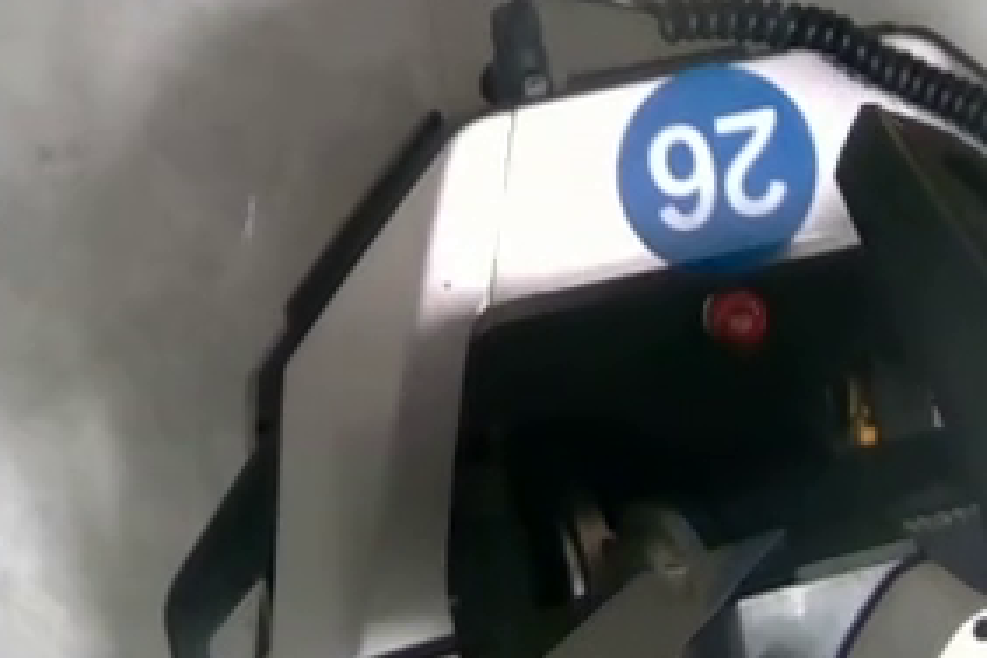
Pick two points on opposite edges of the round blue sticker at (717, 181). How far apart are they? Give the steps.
True size ≈ 9.1 cm
Endpoints: (717, 68), (717, 264)
Size in the image = 264 − 68 = 196 px
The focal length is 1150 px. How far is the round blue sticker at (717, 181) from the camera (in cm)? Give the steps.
Depth = focal length × true size / size in the image = 1150 × 9.1 / 196 = 53.4 cm
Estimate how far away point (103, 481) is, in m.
0.760
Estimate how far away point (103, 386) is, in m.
0.751
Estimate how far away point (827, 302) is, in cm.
54.4
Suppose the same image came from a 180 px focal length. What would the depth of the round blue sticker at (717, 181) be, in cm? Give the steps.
Depth = focal length × true size / size in the image = 180 × 9.1 / 196 = 8.4 cm
